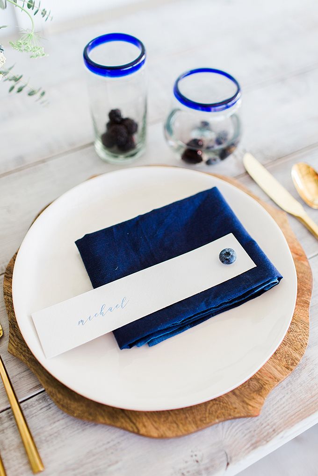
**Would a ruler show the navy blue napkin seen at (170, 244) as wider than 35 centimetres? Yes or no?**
no

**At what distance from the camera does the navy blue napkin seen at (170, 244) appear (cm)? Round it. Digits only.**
62

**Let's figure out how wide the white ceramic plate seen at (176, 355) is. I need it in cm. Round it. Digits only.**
25

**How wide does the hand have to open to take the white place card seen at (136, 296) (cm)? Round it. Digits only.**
4

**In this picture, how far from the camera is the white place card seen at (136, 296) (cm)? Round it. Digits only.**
58

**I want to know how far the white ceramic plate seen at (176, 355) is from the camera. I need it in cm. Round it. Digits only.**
57

